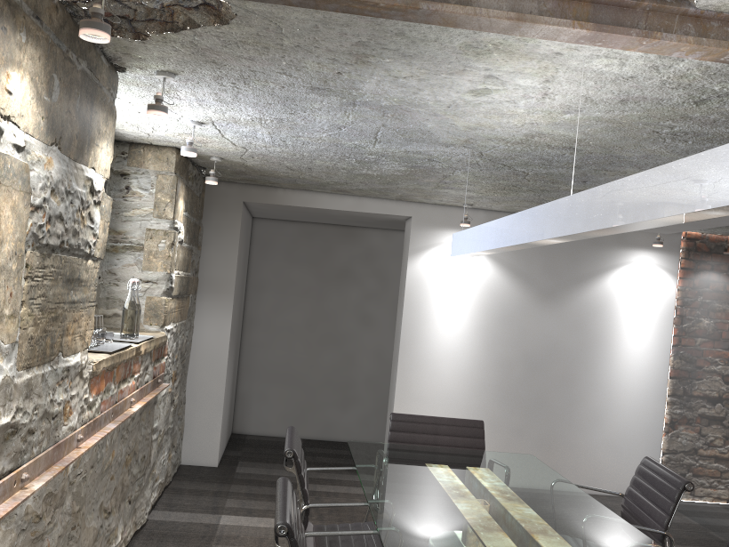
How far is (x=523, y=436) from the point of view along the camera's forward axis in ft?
20.1

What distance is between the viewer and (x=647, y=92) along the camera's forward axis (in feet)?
8.38

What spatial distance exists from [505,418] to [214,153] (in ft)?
10.1

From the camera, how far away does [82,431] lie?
109 inches

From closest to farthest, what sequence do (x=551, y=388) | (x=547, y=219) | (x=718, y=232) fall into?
(x=547, y=219) < (x=718, y=232) < (x=551, y=388)

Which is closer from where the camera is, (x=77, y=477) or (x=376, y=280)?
(x=77, y=477)

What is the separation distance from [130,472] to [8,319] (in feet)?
6.90

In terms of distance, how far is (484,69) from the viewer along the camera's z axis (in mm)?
2499

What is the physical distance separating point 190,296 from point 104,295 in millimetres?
1080

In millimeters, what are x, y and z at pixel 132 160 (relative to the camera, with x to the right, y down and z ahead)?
(-1336, -648, 4565)

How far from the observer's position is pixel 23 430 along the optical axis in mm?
2206

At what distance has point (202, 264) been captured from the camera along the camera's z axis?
594 centimetres

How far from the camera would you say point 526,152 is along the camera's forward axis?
3.74 meters

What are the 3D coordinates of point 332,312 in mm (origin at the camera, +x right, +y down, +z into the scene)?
(-296, 367, 7383)

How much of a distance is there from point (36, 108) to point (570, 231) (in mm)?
1469

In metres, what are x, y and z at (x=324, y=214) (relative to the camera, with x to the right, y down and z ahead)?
(-0.33, -0.48, 6.52)

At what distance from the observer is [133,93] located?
332 cm

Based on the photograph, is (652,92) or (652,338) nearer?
(652,92)

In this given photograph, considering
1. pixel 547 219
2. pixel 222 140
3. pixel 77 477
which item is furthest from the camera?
pixel 222 140

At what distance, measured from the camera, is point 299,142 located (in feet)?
13.4

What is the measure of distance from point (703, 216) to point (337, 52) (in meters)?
1.33

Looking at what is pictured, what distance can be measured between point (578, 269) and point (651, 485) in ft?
10.6

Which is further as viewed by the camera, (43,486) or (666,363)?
(666,363)
